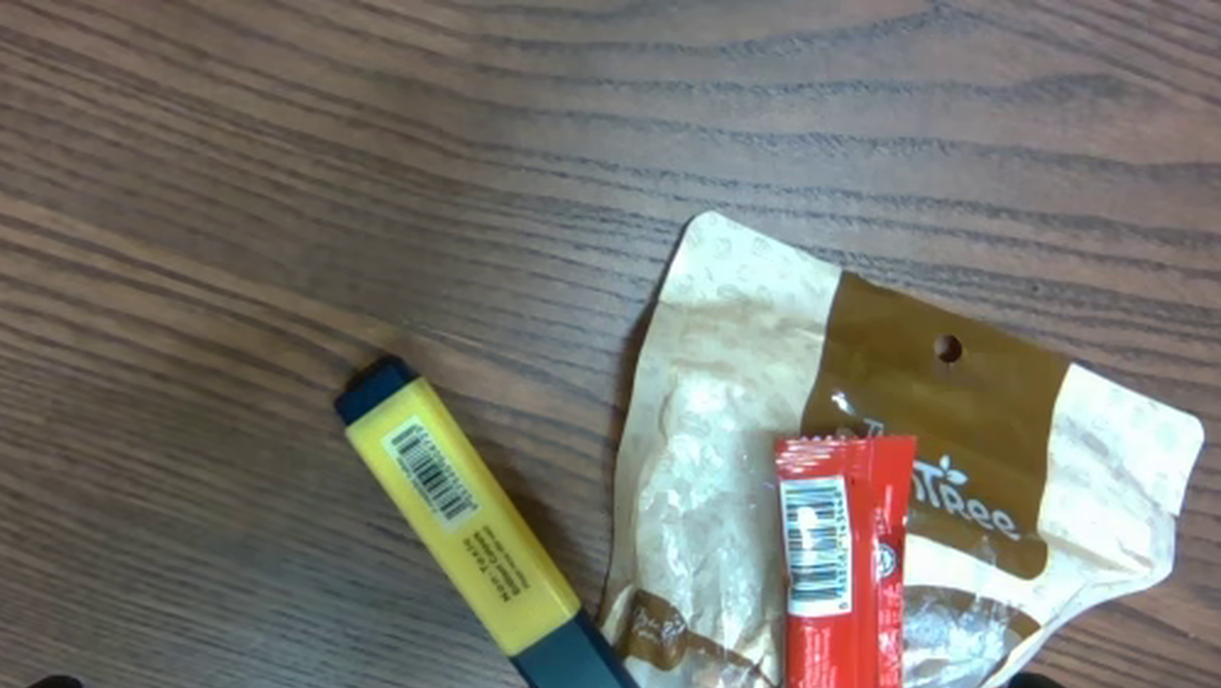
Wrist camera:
Q: To tow the barcode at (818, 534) further from the centre of the photo, which side of it should the rope be tied to, right or left?
A: right
Q: Would taping a card over the left half of the image leave the barcode mostly uncovered?
A: yes
